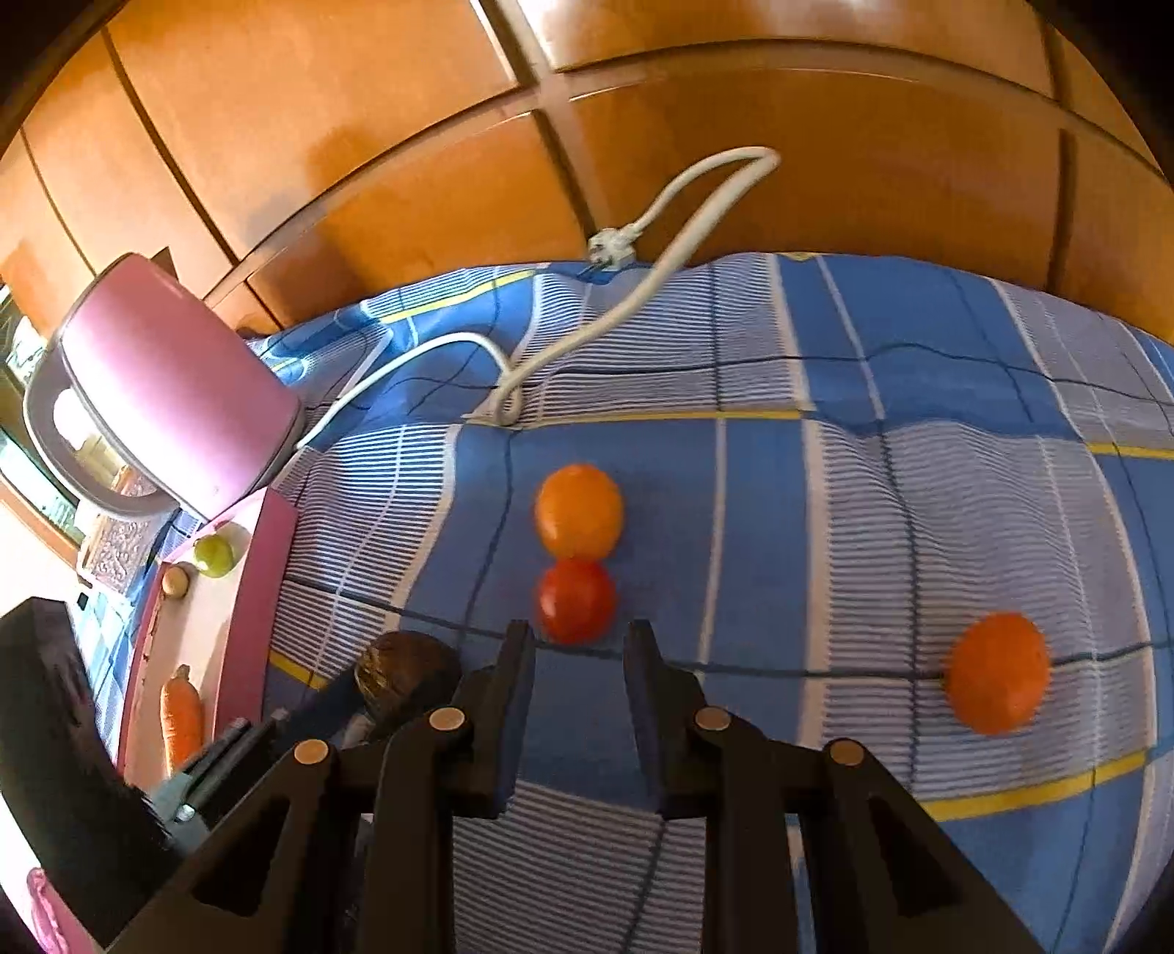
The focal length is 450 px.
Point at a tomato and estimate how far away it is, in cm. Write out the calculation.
Position in the image: (577, 594)
Endpoints: (571, 559), (581, 642)
Size in the image = √((581 − 571)² + (642 − 559)²) = 84 px
Physical size ≈ 2.9 cm
Depth = focal length × physical size / size in the image = 450 × 2.9 / 84 = 15.5 cm
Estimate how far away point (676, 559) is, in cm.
16.5
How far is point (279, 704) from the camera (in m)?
0.18
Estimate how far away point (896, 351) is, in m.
0.18
